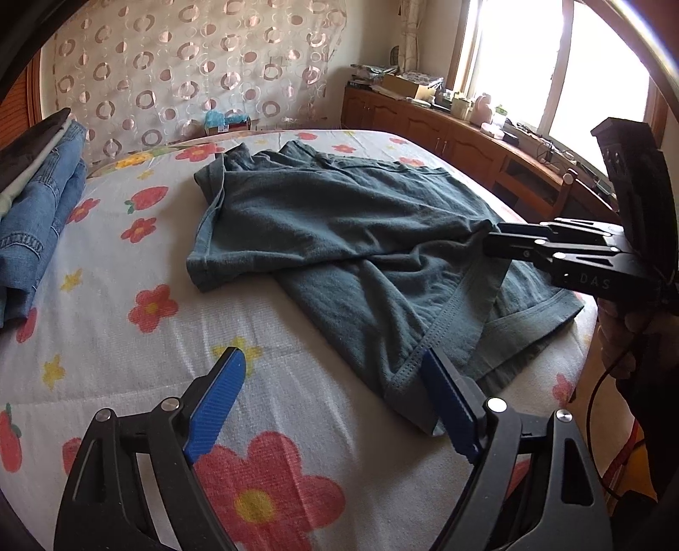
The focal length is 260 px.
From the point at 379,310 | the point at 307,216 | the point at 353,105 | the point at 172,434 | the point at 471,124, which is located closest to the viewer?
the point at 172,434

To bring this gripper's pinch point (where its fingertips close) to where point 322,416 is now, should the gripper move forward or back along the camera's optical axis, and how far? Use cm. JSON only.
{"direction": "back", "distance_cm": 2.3}

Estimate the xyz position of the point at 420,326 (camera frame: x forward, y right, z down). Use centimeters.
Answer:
(13.3, 4.7, 2.2)

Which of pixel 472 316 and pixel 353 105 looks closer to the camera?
pixel 472 316

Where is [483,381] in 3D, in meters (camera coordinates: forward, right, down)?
(0.124, 0.086, 0.055)

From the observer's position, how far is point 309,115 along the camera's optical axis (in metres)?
1.784

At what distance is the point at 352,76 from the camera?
1666 mm

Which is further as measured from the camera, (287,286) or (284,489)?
(287,286)

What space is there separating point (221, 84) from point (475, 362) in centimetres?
210.8

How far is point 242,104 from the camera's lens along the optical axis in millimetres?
1522

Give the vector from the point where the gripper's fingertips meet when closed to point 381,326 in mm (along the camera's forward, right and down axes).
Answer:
(6, 26, -13)

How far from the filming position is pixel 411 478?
9.0 cm

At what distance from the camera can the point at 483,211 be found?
259mm

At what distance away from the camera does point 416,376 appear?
11.4cm

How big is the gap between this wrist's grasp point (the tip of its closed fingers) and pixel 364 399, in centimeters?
2.9

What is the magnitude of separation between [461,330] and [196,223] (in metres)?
0.205

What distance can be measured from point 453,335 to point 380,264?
6.5 centimetres

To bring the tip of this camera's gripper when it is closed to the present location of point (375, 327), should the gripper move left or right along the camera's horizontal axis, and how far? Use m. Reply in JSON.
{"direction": "right", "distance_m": 0.023}

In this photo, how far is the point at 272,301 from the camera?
147mm

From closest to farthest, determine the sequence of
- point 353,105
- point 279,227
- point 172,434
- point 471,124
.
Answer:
1. point 172,434
2. point 279,227
3. point 471,124
4. point 353,105

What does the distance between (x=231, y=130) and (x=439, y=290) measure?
184.3 cm

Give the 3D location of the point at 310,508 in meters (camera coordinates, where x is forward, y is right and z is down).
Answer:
(0.078, -0.009, 0.092)

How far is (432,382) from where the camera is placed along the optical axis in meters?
0.100

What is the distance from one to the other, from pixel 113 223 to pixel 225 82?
1902 mm

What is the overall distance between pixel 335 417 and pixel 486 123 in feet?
5.539

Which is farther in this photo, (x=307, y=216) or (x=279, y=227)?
(x=307, y=216)

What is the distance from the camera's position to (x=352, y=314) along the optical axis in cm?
14.2
